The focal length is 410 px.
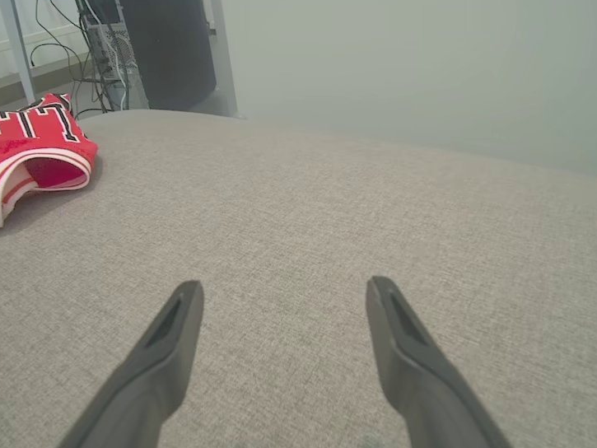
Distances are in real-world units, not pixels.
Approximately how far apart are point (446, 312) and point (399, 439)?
0.209 ft

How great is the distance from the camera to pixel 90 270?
23.2cm

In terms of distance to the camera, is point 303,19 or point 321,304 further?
point 303,19

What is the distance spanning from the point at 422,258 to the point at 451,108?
42.4 cm

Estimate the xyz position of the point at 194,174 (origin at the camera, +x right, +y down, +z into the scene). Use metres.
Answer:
(-0.085, -0.041, 0.327)

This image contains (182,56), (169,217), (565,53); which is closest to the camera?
(169,217)

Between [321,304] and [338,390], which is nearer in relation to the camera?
[338,390]

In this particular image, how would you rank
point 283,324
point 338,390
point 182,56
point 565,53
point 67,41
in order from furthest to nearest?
point 67,41, point 182,56, point 565,53, point 283,324, point 338,390

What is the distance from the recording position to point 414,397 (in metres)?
0.077

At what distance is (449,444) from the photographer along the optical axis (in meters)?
0.066

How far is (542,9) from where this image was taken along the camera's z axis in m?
0.461

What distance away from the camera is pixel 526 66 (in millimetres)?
499

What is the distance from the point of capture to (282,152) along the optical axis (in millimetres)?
350

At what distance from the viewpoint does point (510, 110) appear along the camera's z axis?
536 millimetres

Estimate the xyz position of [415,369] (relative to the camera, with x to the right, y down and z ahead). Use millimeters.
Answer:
(22, 28, 78)

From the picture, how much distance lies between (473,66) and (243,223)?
426mm

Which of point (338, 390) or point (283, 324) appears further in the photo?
point (283, 324)

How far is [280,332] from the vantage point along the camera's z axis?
180mm

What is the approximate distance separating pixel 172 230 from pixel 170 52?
1.027 meters

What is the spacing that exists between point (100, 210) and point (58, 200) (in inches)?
2.04

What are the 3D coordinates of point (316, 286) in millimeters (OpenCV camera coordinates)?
(9, 31, 202)

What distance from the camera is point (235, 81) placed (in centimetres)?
71.9
